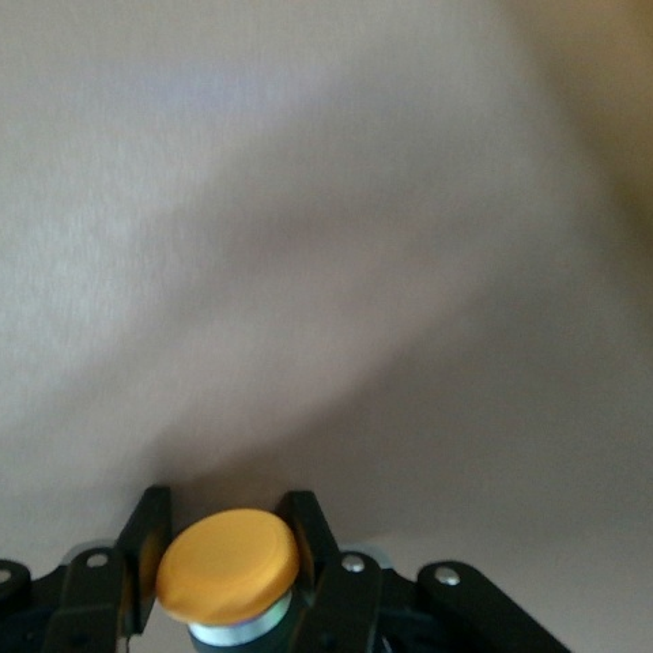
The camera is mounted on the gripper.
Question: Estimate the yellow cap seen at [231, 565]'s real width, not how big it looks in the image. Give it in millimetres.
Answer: around 34 millimetres

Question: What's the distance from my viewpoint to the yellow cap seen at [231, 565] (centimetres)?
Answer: around 12.2 centimetres

